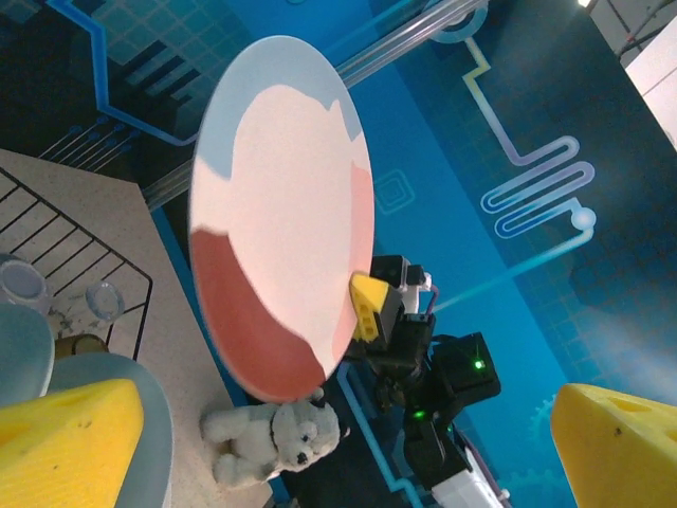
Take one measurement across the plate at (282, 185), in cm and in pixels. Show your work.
Actual size ~ 23.2 cm
Edges: (281, 36), (281, 401)
Size in pixels = 401 - 36 = 365 px
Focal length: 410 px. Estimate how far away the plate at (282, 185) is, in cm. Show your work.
Depth = focal length * actual size / size in pixels = 410 * 23.2 / 365 = 26.1 cm
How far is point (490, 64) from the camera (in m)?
0.778
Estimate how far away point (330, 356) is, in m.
0.334
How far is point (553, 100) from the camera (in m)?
0.748
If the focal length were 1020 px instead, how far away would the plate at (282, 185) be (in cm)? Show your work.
Depth = focal length * actual size / size in pixels = 1020 * 23.2 / 365 = 64.8 cm
